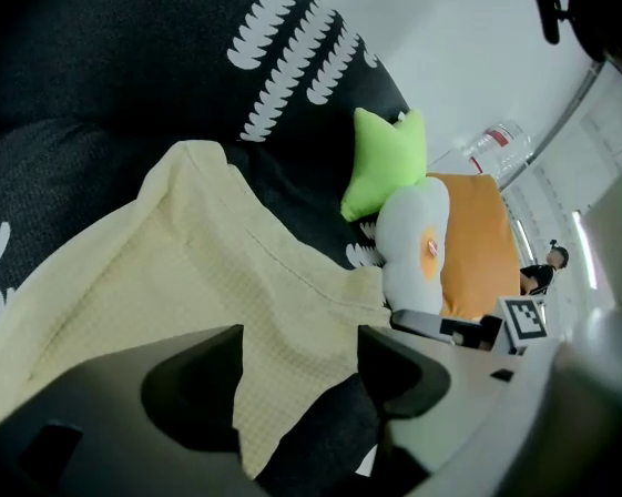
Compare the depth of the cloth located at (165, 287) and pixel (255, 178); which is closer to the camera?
It looks like the cloth located at (165, 287) is nearer.

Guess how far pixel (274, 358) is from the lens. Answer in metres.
Looks like 0.128 metres.

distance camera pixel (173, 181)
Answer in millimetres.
It's roughly 129 millimetres from the lens.

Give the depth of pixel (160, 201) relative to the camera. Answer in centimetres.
11.7 centimetres, roughly.

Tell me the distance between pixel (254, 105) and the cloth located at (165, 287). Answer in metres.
It's about 0.264 metres.

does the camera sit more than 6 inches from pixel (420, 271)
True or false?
true

